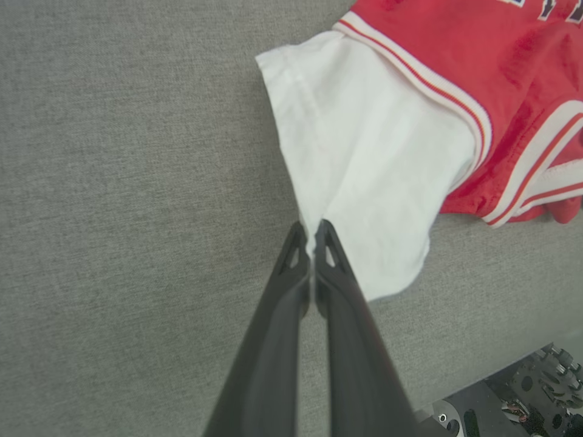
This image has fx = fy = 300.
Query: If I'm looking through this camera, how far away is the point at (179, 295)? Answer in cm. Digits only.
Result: 15.8
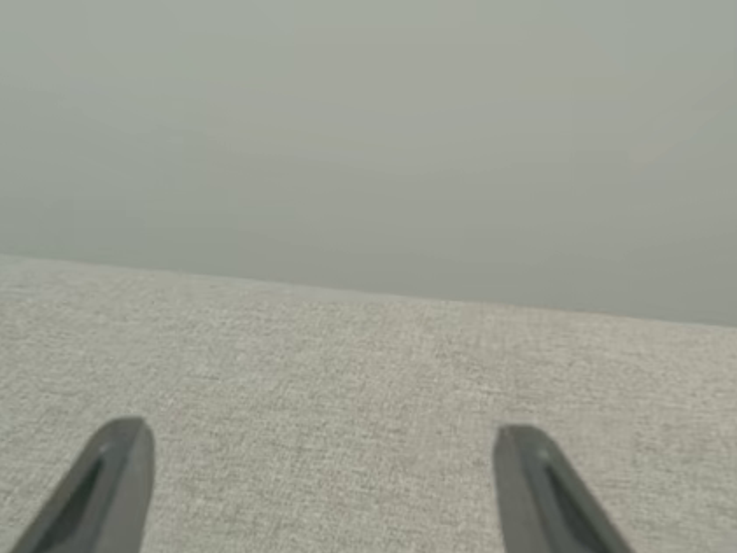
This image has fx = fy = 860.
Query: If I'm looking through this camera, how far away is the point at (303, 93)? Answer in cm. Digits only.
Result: 53.4
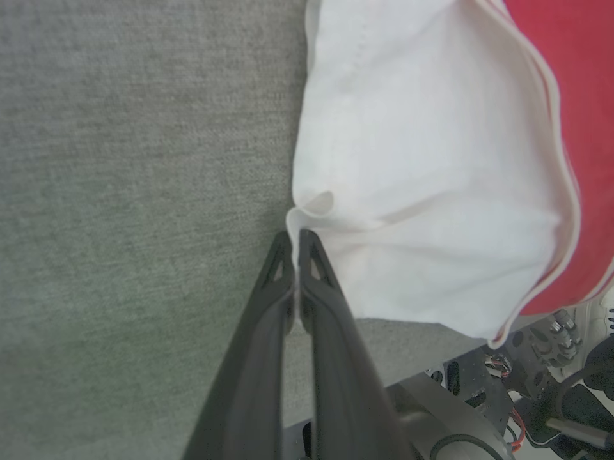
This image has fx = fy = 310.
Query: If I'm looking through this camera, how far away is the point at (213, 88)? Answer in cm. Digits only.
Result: 8.0
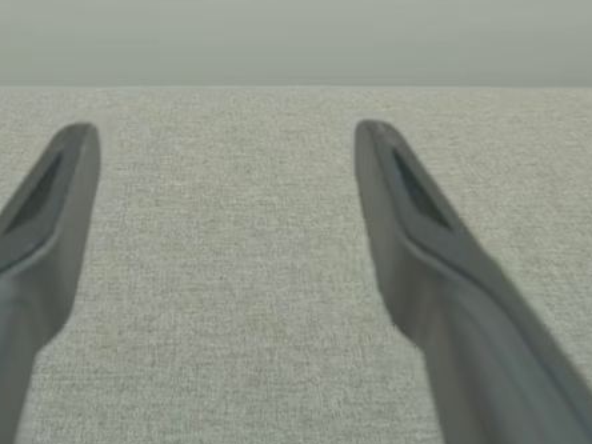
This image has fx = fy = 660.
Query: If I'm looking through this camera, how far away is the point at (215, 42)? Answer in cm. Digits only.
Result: 67.7
